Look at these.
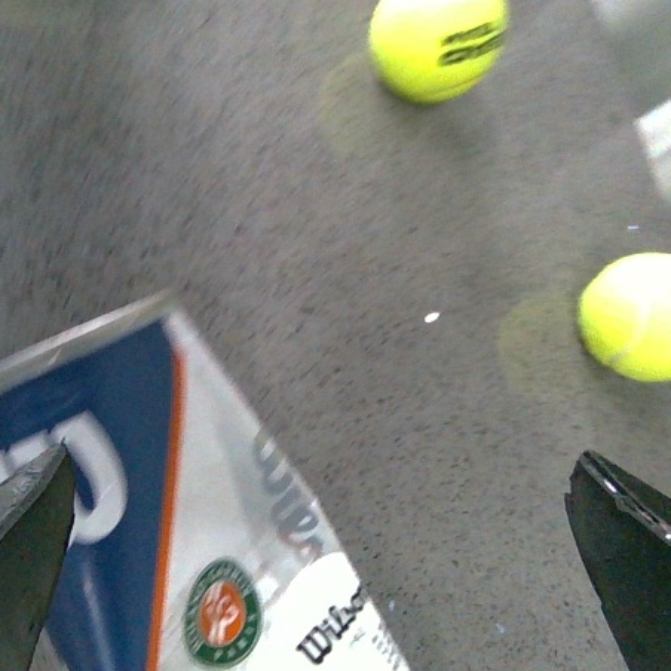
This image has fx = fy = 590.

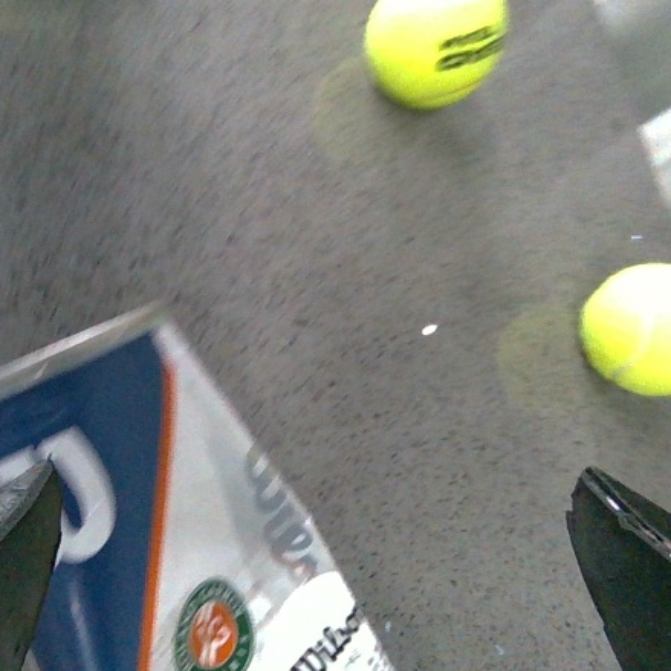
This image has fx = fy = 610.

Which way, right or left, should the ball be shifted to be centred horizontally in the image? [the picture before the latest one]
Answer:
left
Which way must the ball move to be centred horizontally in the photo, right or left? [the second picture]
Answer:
left
